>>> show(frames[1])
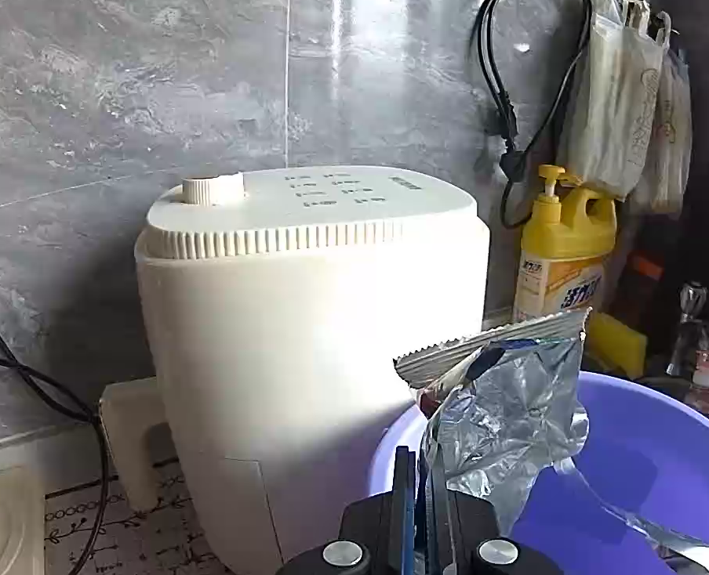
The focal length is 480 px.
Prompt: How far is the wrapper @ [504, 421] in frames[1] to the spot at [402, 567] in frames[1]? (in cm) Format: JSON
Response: {"answer_cm": 4.2}

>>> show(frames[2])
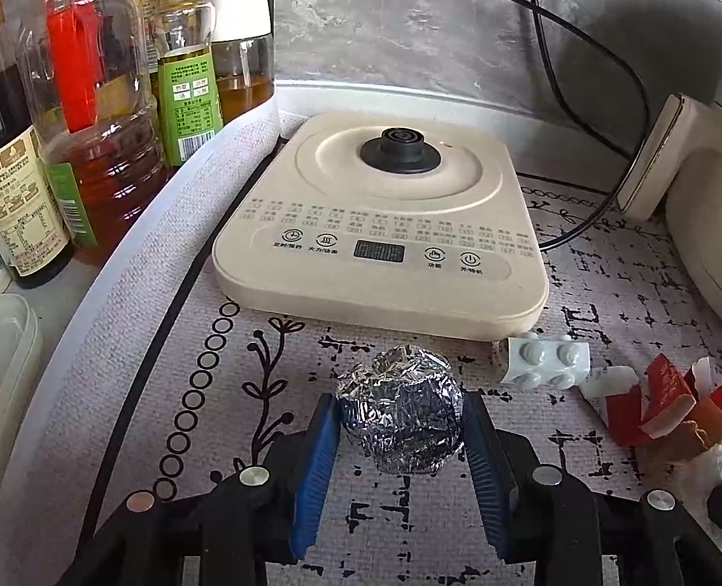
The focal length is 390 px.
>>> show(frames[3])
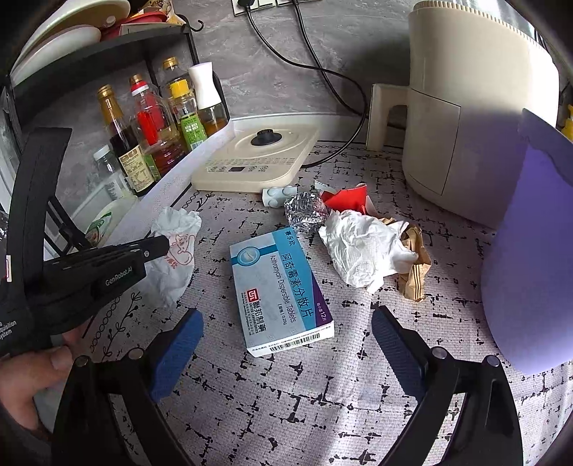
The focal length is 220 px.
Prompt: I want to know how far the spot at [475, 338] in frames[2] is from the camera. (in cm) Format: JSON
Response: {"answer_cm": 17.0}

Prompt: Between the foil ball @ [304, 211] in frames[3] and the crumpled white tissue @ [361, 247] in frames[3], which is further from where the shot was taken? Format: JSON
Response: {"answer": "foil ball"}

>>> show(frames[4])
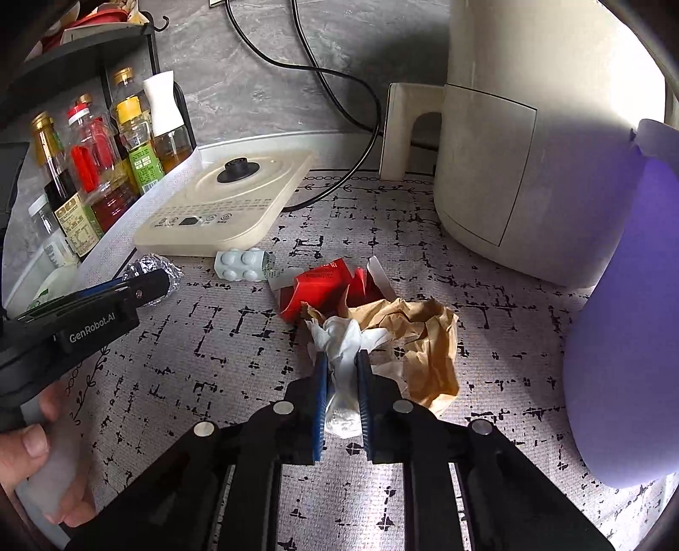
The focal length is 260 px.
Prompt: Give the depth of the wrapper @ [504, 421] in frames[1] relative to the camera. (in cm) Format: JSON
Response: {"answer_cm": 10.3}

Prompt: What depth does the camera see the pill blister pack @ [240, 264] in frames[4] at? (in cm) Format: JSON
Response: {"answer_cm": 18.2}

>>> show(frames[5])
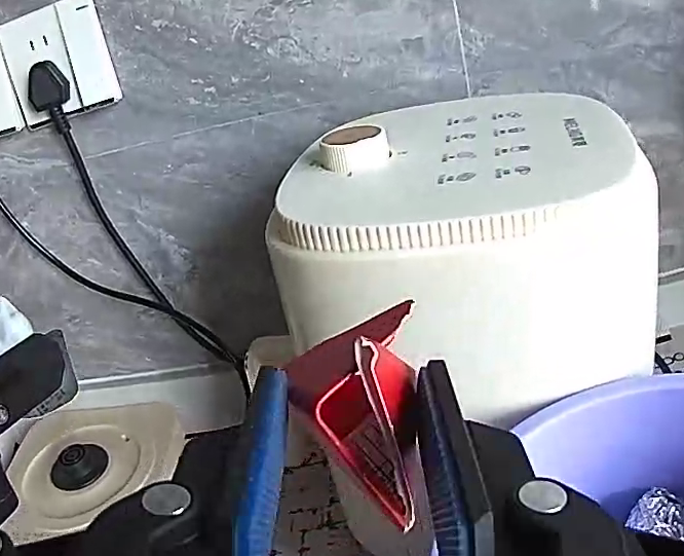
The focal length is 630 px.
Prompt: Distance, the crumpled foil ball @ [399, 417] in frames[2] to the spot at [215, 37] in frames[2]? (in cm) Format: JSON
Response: {"answer_cm": 28.1}

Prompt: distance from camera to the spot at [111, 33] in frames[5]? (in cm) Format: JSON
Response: {"answer_cm": 42.9}

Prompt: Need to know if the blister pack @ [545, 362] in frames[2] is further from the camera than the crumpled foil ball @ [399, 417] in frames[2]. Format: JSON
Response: {"answer": true}

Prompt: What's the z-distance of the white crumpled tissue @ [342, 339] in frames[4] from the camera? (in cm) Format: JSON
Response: {"answer_cm": 11.3}

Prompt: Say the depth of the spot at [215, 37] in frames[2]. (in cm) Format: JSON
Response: {"answer_cm": 22.9}

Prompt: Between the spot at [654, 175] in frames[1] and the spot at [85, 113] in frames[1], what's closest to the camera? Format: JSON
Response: {"answer": "spot at [85, 113] in frames[1]"}

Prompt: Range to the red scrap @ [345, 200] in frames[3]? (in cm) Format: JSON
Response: {"answer_cm": 19.4}

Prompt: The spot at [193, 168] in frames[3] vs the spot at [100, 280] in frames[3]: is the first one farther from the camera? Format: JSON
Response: {"answer": true}

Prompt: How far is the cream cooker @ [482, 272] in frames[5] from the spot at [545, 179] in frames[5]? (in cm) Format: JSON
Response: {"answer_cm": 5.5}

